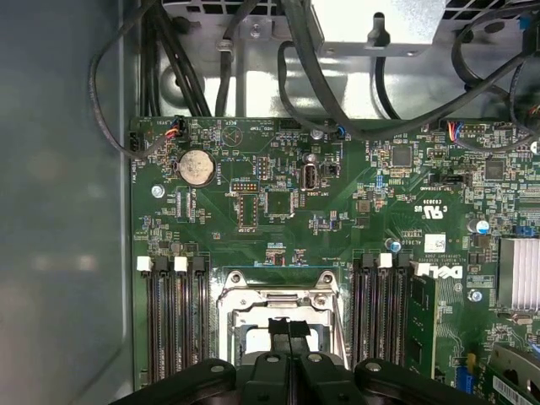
Input: Quick check: how far is pixel <450, 375> from pixel <106, 118>, in centimeters? Answer in JSON.
Output: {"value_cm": 25.5}
Input: the camera and pixel <429, 273> more than 15 cm apart? Answer in JSON.
Output: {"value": true}
Input: Camera distance of pixel <149, 148>, in centimeters? Answer in JSON.
Output: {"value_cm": 18.4}
Input: In this picture, how far from the camera is pixel <489, 256>, in centimeters? Answer in JSON.
Output: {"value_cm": 20.6}
Input: Could you figure out which of pixel <106, 118> and pixel <450, 375> is farther away? Answer in JSON.
Output: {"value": "pixel <450, 375>"}
Input: In three-dimensional space, how far apart are pixel <429, 273> and pixel <489, 256>, in centimeters? Answer in JSON.
Output: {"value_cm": 3.9}
